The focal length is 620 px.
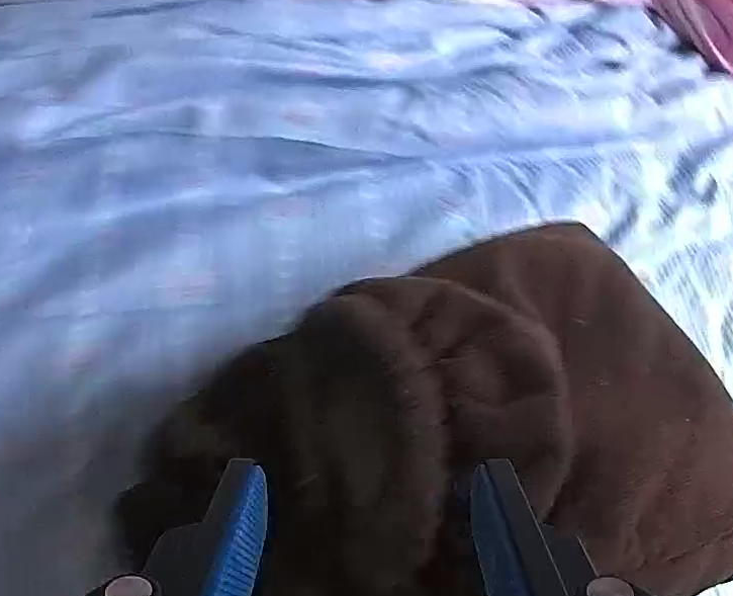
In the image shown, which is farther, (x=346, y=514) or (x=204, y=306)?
(x=204, y=306)

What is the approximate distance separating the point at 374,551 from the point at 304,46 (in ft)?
1.101

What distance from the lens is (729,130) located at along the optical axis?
1.687 ft

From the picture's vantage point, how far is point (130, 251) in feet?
1.004

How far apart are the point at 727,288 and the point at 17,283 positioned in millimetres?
474

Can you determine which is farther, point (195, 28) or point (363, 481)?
point (195, 28)

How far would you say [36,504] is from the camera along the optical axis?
23.8 cm

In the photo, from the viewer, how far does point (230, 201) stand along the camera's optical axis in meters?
0.335

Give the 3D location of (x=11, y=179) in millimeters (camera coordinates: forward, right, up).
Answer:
(301, -196, 67)

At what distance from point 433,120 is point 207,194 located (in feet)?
0.481

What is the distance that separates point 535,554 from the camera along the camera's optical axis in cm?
8.5

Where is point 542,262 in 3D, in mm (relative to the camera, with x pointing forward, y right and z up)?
(278, 81, 17)

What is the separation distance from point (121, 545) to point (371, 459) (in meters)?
0.142

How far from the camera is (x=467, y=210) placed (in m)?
0.369

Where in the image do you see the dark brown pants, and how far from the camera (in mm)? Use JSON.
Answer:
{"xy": [478, 442], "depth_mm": 179}

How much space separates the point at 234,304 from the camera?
0.303m

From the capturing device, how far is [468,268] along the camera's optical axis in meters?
0.264

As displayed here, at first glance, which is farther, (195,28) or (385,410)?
(195,28)
